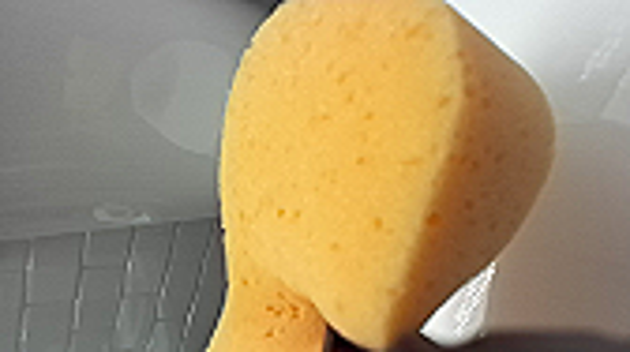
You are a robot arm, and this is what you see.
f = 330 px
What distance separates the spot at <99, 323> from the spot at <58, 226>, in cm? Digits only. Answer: 36.8
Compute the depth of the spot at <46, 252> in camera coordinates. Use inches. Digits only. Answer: 23.2
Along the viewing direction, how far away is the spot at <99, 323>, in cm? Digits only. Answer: 69.4
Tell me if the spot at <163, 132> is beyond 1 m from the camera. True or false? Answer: false
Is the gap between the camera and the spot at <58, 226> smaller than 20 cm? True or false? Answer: false
